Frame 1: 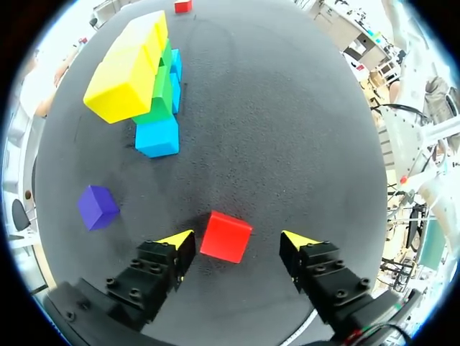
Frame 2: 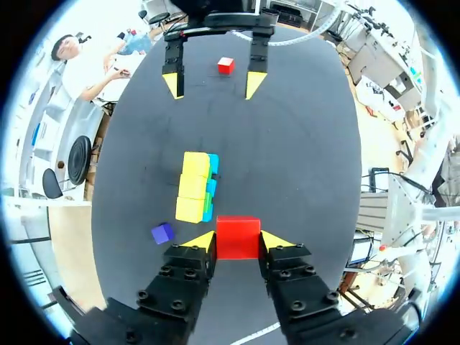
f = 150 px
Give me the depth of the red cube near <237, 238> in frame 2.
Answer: 4 inches.
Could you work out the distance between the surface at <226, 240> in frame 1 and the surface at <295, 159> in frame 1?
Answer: 4 inches.
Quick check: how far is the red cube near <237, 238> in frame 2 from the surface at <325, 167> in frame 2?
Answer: 11 inches.
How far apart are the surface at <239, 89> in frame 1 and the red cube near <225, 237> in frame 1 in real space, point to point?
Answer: 6 inches.
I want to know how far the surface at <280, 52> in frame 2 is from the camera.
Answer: 13 inches.
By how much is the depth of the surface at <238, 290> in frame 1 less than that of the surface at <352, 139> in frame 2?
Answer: 7 inches.
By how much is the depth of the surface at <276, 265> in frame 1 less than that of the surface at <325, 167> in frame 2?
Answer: 6 inches.
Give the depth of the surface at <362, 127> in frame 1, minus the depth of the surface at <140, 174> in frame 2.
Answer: -4 inches.
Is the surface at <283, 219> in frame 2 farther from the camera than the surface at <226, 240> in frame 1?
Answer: Yes.
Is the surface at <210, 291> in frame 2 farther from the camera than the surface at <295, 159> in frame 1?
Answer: Yes.
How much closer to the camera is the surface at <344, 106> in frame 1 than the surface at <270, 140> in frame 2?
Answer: 5 inches.
